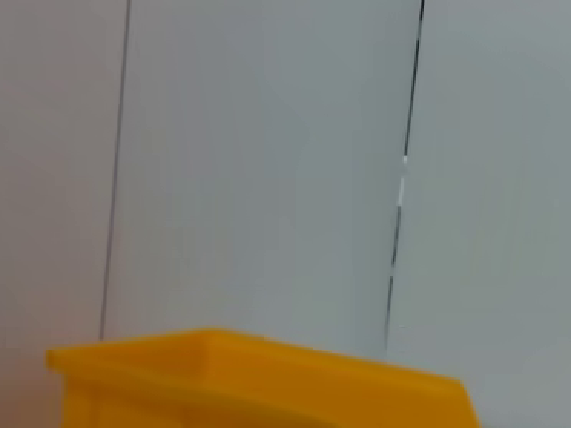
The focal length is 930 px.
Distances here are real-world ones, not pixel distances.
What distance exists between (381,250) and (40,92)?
0.453m

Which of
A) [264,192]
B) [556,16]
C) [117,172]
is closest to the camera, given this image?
[117,172]

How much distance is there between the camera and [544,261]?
87.3 centimetres

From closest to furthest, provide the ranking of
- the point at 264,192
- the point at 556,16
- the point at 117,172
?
the point at 117,172
the point at 264,192
the point at 556,16

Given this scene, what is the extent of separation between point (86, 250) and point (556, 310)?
18.43 inches

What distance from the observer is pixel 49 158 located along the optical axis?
1.868 feet

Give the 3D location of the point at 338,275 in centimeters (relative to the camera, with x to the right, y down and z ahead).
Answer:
(4.9, 5.7, 86.6)

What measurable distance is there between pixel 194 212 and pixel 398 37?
33.6 centimetres

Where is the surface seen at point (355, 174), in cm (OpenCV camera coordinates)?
(6.5, -3.7, 86.9)

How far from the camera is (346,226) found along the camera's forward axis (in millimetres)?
867

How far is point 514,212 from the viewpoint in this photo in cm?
88.8

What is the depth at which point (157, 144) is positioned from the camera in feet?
2.116

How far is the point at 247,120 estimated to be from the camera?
72.6 cm

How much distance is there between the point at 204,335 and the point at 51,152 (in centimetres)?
14.9

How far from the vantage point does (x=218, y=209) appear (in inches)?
27.80

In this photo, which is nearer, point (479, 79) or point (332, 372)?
point (332, 372)

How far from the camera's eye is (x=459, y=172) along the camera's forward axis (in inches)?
36.11

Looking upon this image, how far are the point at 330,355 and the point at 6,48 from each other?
0.839 feet

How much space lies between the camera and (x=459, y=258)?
0.915m

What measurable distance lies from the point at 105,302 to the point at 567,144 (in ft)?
1.537

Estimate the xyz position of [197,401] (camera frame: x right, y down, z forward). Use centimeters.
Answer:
(-4.3, 9.1, 45.7)

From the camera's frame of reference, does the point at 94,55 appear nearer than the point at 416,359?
Yes
